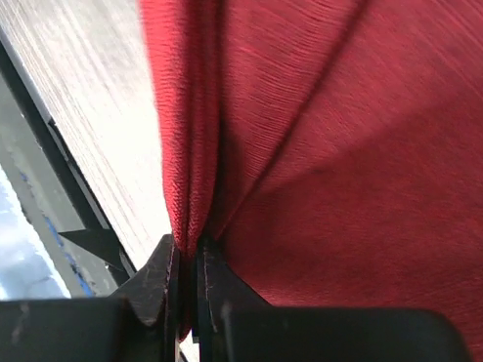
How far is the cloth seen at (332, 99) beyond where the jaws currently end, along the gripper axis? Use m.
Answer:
0.006
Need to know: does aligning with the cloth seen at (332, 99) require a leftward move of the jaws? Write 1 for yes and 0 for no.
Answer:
0
